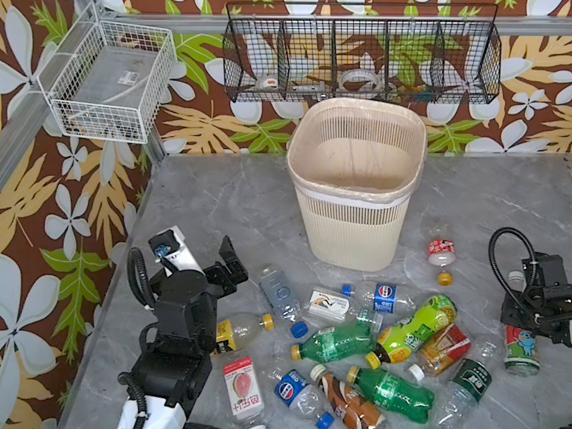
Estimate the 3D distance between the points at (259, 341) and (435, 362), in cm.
35.1
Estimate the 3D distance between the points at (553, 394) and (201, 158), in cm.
102.3
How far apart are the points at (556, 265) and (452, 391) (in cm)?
28.7
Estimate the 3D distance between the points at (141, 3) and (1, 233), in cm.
52.3
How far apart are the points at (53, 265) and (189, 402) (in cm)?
44.4
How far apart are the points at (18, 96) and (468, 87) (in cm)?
91.5
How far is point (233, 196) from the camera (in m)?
1.14
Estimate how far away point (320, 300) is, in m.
0.89
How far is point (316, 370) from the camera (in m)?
0.84
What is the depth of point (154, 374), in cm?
55.0
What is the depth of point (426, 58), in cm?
98.8
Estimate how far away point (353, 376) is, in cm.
82.0
